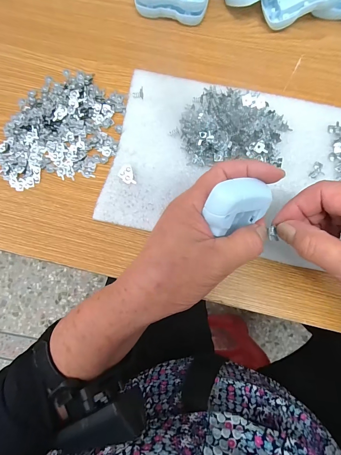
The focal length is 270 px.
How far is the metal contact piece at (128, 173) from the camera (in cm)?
29.3
